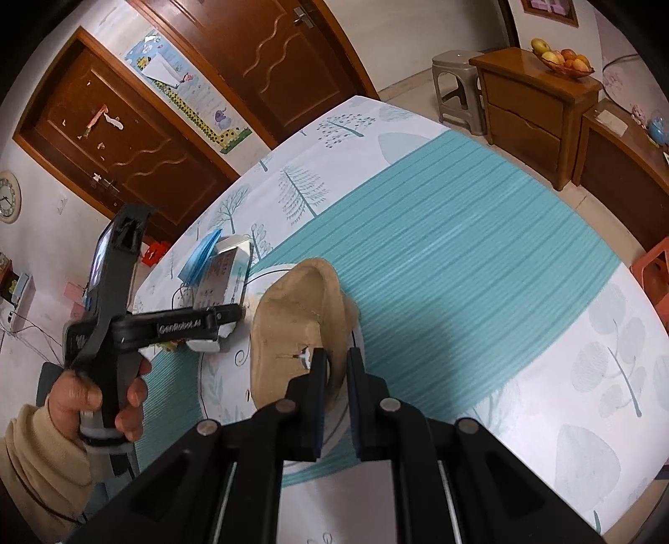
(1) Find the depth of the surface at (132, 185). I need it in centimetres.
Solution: 138.4 centimetres
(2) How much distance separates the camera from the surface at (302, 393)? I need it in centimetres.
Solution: 9.0 centimetres
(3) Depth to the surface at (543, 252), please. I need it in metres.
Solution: 0.143 metres
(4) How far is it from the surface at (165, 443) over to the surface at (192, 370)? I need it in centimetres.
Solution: 12.7 centimetres
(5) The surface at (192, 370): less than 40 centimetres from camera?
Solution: Yes
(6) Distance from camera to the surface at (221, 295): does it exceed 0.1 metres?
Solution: Yes
